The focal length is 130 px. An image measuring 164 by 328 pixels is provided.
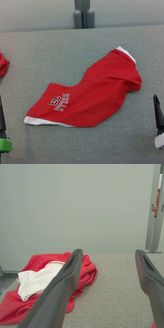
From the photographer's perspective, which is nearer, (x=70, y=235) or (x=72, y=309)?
(x=72, y=309)

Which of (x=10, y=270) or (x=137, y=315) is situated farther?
(x=10, y=270)

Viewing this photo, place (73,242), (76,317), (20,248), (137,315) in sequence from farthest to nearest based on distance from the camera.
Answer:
(20,248)
(73,242)
(76,317)
(137,315)

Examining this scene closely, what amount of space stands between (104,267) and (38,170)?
0.594 metres

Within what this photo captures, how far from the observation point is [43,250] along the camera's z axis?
2.841ft

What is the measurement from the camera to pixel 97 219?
0.719 m

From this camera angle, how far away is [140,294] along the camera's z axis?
272 millimetres

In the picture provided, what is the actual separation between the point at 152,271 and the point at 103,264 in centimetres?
33.4

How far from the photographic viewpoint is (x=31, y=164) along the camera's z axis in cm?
67.7

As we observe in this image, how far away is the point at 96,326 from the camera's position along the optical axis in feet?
0.752

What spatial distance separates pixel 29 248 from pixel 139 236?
0.670 m

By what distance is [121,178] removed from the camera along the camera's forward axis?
2.019 feet

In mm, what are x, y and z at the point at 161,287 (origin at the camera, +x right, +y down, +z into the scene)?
(43, 23, 67)

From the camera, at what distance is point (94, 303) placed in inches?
10.79

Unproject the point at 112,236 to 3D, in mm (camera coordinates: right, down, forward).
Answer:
(172, -56, 740)

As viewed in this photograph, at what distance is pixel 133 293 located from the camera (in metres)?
0.278

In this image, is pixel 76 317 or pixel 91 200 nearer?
pixel 76 317

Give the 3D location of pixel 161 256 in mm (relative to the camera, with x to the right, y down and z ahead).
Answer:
(273, 35, 419)

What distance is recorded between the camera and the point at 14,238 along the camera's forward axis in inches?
34.23

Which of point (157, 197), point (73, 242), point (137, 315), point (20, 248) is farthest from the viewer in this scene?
point (20, 248)

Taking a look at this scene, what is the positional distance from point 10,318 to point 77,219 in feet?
1.850

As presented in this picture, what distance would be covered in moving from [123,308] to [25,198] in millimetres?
730

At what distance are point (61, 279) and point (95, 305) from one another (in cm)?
21.9
